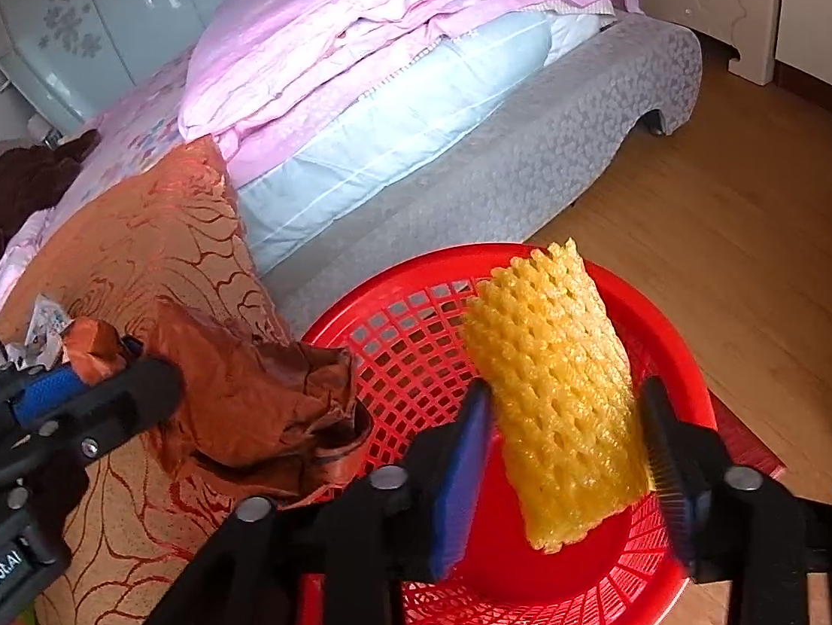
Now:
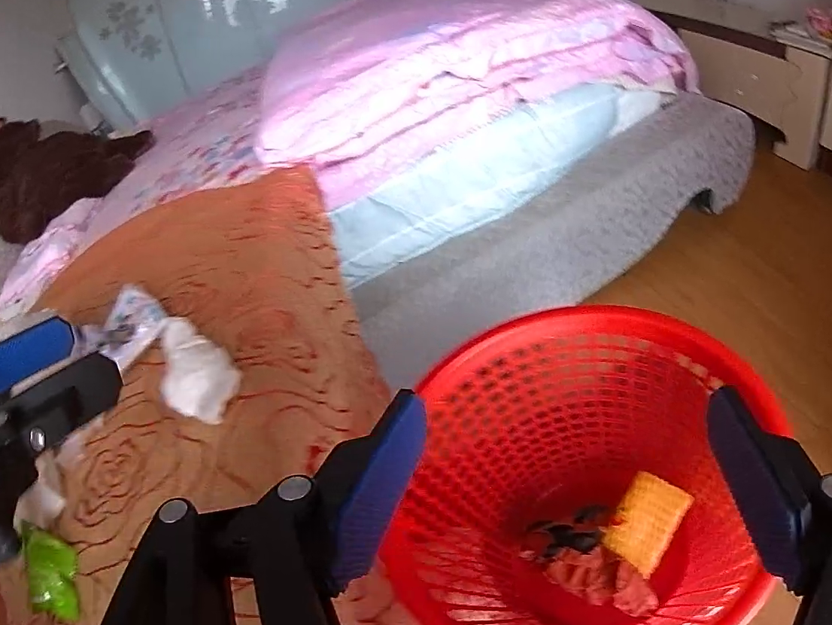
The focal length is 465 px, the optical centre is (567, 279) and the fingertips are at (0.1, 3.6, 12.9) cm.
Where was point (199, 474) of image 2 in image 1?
[96, 477]
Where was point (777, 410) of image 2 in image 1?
[696, 382]
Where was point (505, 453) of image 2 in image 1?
[432, 410]
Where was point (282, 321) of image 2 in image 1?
[160, 306]
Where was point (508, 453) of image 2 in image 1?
[435, 410]
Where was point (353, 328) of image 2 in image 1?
[252, 299]
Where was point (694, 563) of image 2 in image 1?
[639, 516]
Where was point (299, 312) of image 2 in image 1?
[182, 293]
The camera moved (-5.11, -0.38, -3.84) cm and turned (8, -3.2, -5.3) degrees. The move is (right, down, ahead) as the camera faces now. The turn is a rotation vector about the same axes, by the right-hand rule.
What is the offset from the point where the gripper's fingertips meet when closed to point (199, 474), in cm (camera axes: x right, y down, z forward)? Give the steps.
Same point in image 1: (96, 477)
Lens distortion: too large to triangulate
Depth ≈ 15.3 cm
Right of the camera ≈ -17.4 cm
Down from the camera ≈ 9.2 cm
From the fingertips = (right, down, depth) - fingertips = (-17.4, 9.2, 15.3) - (0.1, 3.6, 12.9) = (-17.5, 5.6, 2.4) cm
If I closed now, would that point be between the fingertips? no
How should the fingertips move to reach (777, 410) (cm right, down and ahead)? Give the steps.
Same point in image 1: (696, 382)
Lens distortion: too large to triangulate
Depth ≈ 20.6 cm
Right of the camera ≈ 10.4 cm
Down from the camera ≈ 6.5 cm
From the fingertips = (right, down, depth) - fingertips = (10.4, 6.5, 20.6) - (0.1, 3.6, 12.9) = (10.3, 2.9, 7.7) cm
If I closed now, would that point be between the fingertips? no
